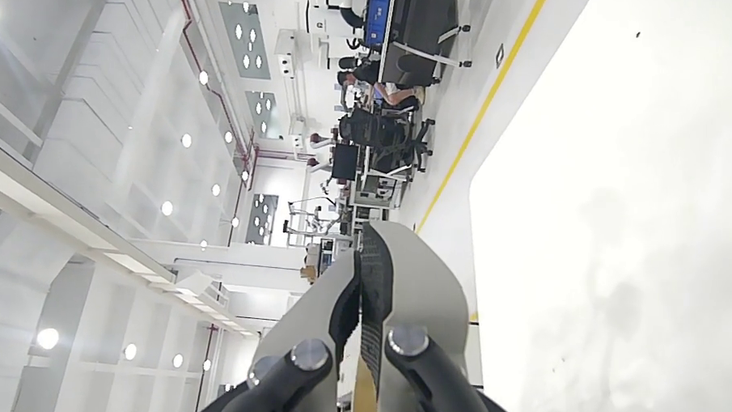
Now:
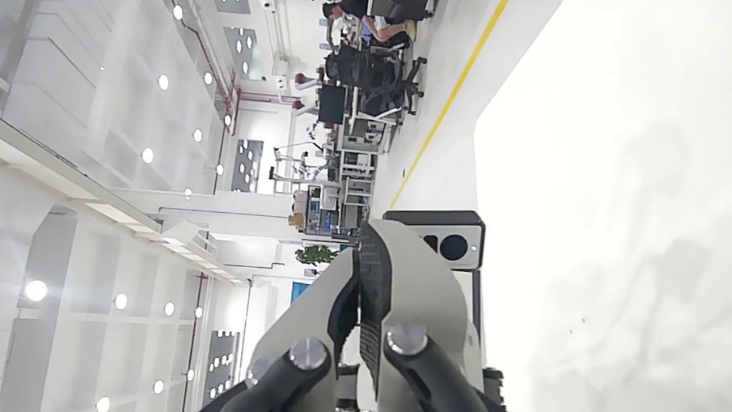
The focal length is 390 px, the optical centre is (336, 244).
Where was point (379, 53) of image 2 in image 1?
[390, 115]
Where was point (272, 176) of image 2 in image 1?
[286, 229]
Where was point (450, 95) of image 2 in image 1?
[457, 154]
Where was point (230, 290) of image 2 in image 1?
[239, 342]
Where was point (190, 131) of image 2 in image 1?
[209, 186]
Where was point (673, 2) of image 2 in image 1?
[614, 83]
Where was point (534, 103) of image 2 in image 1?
[514, 165]
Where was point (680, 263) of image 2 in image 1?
[631, 302]
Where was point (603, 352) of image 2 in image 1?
[578, 387]
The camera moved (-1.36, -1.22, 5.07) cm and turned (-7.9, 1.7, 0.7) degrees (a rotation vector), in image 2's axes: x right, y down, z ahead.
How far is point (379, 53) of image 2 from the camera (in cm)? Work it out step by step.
In image 1: (390, 115)
Lens distortion: small
Without the rotation = (390, 115) rotated by (7.9, -1.7, -0.7) degrees = (379, 52)
Disparity in y = 52 - 53 = -1 px, too small to triangulate
Depth by eye: about 414.5 cm
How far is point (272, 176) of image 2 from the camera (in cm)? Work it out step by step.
In image 1: (286, 229)
Lens distortion: small
Without the rotation = (286, 229) rotated by (7.9, -1.7, -0.7) degrees = (273, 175)
Disparity in x = 273 - 272 = 1 px, too small to triangulate
Depth by eye: about 609.4 cm
